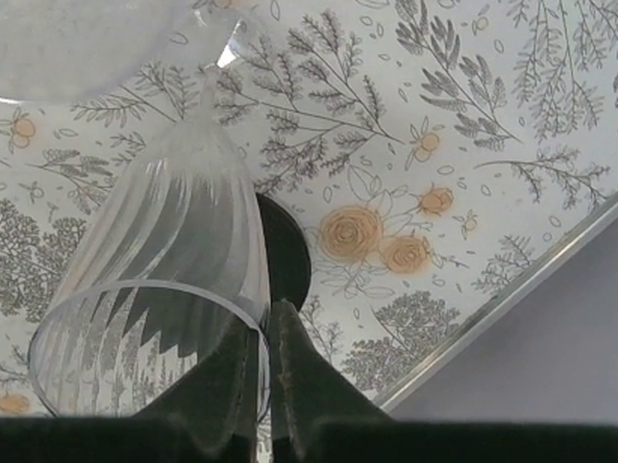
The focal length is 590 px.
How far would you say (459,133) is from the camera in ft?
1.126

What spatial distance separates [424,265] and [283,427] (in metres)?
0.320

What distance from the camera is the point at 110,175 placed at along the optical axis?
1.044 feet

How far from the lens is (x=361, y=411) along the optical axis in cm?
7.9

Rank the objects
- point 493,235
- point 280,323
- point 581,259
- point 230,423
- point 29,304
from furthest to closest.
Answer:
point 581,259 → point 493,235 → point 29,304 → point 280,323 → point 230,423

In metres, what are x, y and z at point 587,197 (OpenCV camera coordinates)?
(0.174, -0.021, 0.381)

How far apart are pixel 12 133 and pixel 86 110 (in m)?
0.041

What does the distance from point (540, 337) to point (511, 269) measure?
2.64 inches

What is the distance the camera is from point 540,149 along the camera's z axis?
14.05 inches

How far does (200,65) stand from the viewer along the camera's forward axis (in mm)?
300

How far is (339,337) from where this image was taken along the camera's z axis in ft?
1.307

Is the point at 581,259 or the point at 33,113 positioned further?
the point at 581,259

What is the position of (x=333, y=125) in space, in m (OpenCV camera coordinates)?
(0.013, -0.058, 0.328)

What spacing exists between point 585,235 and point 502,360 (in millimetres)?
107

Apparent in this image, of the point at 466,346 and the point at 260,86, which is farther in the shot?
the point at 466,346

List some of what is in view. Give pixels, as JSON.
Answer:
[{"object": "tilted ribbed glass", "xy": [167, 247]}]

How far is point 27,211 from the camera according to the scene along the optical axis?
0.319 meters

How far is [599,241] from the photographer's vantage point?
16.38 inches
